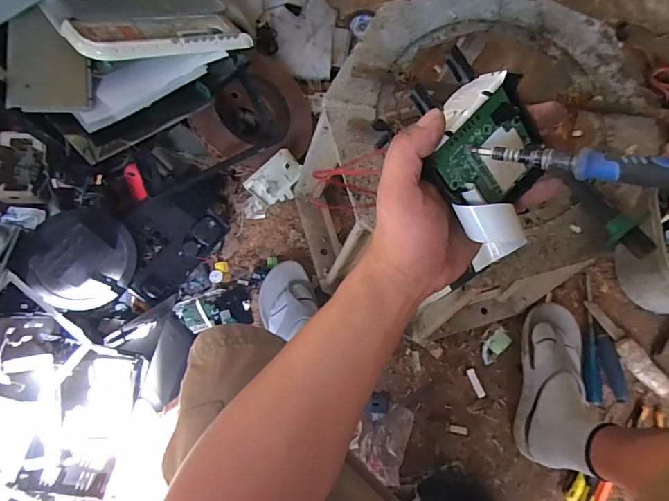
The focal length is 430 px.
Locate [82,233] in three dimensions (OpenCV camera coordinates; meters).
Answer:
(-0.376, -0.025, 0.636)

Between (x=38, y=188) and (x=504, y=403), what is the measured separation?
932 mm

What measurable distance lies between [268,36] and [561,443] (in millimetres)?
941

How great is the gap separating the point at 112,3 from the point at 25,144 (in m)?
0.316

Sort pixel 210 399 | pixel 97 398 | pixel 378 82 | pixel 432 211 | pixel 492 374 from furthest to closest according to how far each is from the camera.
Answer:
1. pixel 492 374
2. pixel 97 398
3. pixel 378 82
4. pixel 210 399
5. pixel 432 211

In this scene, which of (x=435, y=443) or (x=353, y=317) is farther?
(x=435, y=443)

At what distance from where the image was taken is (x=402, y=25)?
1.840ft

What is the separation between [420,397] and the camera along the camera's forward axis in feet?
2.595

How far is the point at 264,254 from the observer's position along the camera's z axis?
0.867m

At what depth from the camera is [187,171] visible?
0.814 m

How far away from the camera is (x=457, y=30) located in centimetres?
56.7

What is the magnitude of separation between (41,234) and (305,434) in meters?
0.644

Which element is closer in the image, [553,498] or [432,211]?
[432,211]

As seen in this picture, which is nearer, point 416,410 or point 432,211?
point 432,211

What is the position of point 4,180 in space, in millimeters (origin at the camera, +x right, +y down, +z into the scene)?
(-599, -128, 776)

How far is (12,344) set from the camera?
2.066 feet

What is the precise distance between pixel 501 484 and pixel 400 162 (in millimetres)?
725

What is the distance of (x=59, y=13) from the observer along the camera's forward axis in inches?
24.51

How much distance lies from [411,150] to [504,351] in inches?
27.01

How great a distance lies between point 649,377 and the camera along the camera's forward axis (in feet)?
2.509

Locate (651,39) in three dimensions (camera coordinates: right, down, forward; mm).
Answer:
(720, -481, 971)

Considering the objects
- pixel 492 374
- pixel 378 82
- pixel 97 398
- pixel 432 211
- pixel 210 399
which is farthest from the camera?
pixel 492 374

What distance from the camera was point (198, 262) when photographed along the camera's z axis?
31.73 inches
